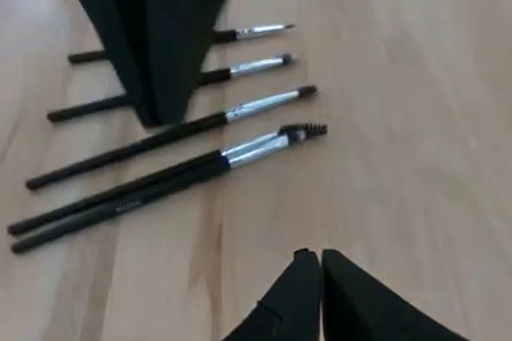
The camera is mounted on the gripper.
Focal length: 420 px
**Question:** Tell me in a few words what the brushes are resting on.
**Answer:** a light wooden surface

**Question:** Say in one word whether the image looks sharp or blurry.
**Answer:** Blurry

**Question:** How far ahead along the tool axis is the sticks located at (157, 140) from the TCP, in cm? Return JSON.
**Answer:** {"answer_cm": 11.6}

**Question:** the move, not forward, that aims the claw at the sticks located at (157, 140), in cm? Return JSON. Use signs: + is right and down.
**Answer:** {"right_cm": -7.1, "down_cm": -0.5}

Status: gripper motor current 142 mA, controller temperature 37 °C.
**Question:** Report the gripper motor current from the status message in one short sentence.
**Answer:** The gripper motor current is 142 mA.

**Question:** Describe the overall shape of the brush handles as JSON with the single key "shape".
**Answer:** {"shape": "long and thin"}

